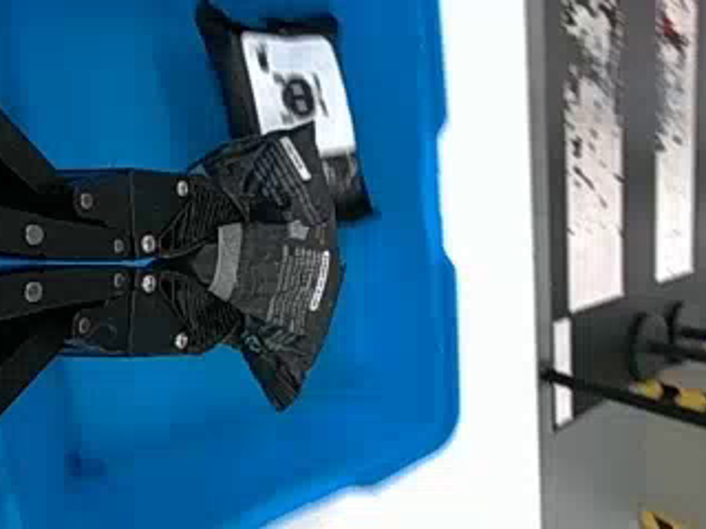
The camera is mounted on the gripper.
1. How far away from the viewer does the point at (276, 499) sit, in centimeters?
24.7 centimeters
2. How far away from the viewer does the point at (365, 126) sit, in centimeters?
30.6 centimeters
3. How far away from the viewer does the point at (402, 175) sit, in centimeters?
29.4 centimeters
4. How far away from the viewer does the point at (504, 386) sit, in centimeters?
43.8 centimeters
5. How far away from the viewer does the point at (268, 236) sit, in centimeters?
16.9 centimeters
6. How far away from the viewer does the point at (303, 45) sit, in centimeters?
26.4 centimeters
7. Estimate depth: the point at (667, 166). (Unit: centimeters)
215.2 centimeters
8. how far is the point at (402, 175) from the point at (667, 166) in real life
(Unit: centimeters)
240.6 centimeters
